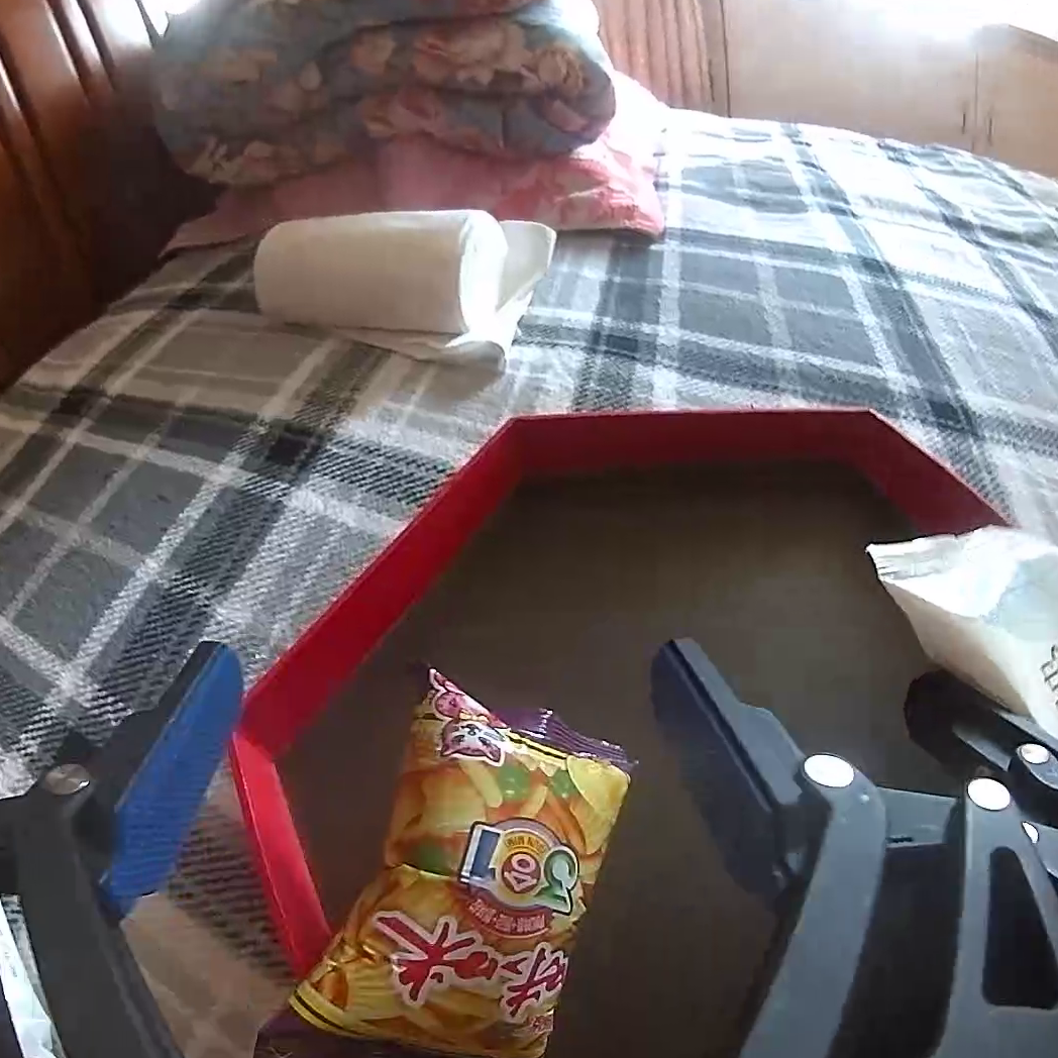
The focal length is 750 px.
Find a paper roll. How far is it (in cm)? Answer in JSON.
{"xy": [386, 279], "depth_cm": 35.1}
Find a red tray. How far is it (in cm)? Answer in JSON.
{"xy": [364, 602], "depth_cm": 22.2}
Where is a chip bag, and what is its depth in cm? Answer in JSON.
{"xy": [473, 882], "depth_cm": 13.6}
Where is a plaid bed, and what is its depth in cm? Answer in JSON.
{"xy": [818, 287], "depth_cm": 35.0}
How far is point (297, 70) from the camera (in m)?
0.478
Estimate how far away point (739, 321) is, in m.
0.338
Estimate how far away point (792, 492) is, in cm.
24.8
